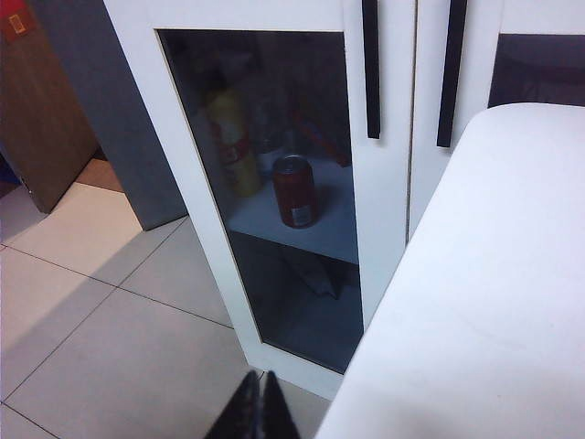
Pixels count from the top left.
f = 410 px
### Which lies at the greater depth: the point at (509, 218) or the tiled floor at (109, 320)? Tell me briefly.
the tiled floor at (109, 320)

### Does the gap between the lens and the point at (451, 112) exceed 200 mm? True or false?
true

### Q: distance between the point at (202, 385) and the tiled floor at (109, 320), in millimetres? Tell me briefly.
Around 414 mm.

### So how far away from us is the point at (569, 190) in this picture, in millimetres? Answer in a sentence.
Its depth is about 255 mm.

### Identify whichever of the point at (202, 385) and the point at (29, 139) lies farther from the camera. Tell me briefly.
The point at (29, 139), by depth.

### the depth at the point at (100, 48), in millimetres? Tell me briefly.
About 1155 mm from the camera.

### Tell me the distance from the camera to the point at (11, 136). I need it in millimetres. Tell me briefly.
1637 mm.

### Report the point-to-point distance between the point at (509, 218) and the point at (451, 112). I need it in millimetres. Tell me briefly.
184 mm

